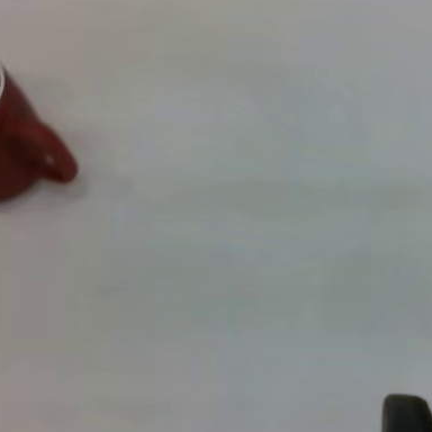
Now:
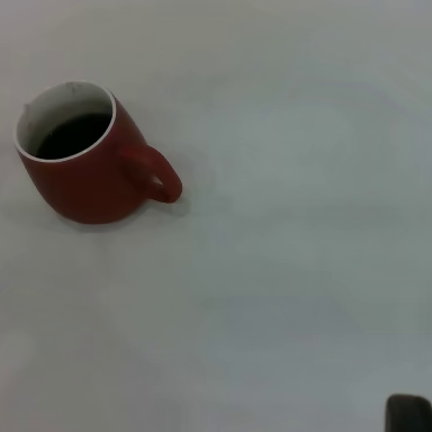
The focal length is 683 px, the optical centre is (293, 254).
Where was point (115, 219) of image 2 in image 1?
[4, 199]
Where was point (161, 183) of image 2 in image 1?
[54, 162]
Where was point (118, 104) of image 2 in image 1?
[8, 75]
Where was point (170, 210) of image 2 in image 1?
[64, 191]
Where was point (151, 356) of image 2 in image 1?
[41, 343]
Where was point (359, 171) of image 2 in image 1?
[264, 156]
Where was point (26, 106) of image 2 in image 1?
out of view
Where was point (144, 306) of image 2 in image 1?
[34, 291]
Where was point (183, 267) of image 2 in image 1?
[78, 250]
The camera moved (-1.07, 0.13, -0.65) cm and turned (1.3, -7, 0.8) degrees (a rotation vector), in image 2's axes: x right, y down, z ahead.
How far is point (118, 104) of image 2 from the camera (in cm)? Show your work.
Same point in image 1: (8, 75)
Lens distortion: small
With the camera's turn undone = (8, 75) rotated by (-1.3, 7, -0.8) degrees = (101, 102)
Disparity in x = 101 - 118 = -17 px
Pixels from centre = 101 - 293 = -192 px
Depth = (focal length × move right - pixels from centre × move ahead) / disparity = (683 × (-1.07) - (-192) × (-0.65)) / (-17) = (-730.81 - 124.8) / (-17) = -855.61 / (-17) = 50.3 cm
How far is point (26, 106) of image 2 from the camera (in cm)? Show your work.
Same point in image 1: out of view, so can't triangulate
Depth ≈ 52.5 cm
